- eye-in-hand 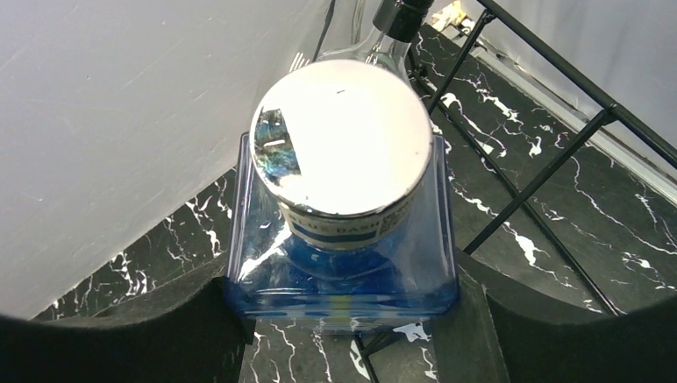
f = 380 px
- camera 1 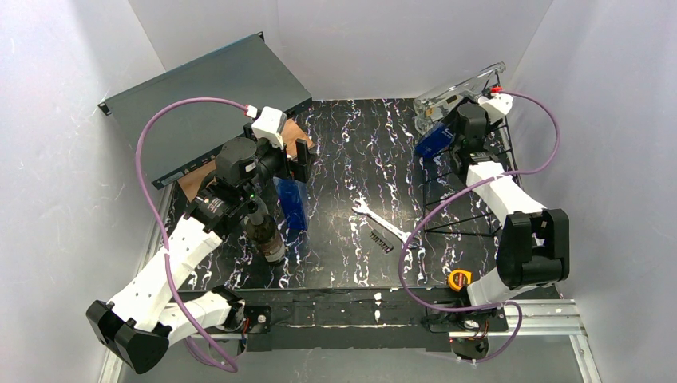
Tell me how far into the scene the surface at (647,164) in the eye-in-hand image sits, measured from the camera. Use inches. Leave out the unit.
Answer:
12.5
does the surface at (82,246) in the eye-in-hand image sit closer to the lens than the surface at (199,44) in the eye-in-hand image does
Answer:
No
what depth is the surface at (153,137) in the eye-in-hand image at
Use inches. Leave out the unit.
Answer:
17.2
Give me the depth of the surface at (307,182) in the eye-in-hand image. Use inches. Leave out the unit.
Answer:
2.7
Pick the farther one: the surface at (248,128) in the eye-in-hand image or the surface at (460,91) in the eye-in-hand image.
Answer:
surface at (248,128) in the eye-in-hand image
